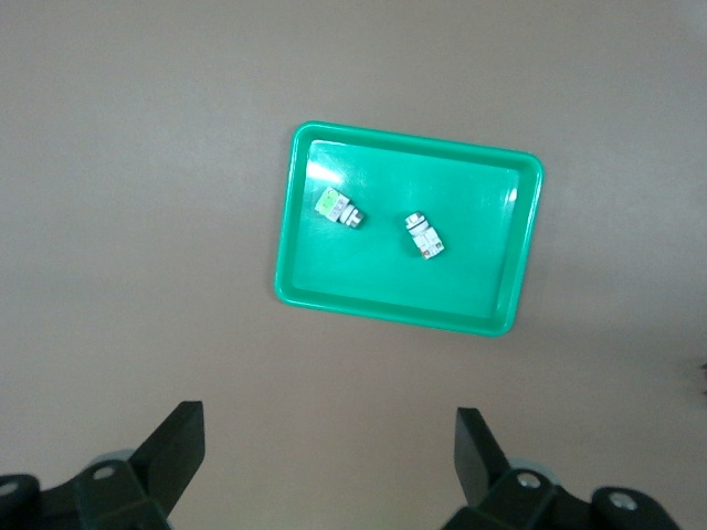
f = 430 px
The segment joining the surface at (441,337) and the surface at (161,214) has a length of 44.2 centimeters.
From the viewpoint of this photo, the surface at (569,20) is 55.6 centimeters away.
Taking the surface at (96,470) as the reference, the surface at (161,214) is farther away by 51.0 centimeters.
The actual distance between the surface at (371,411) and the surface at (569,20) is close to 60.6 centimeters.
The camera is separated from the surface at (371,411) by 64.7 centimeters.
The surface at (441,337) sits 62.6 centimeters from the camera.
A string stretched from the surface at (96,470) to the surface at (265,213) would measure 52.5 centimeters.
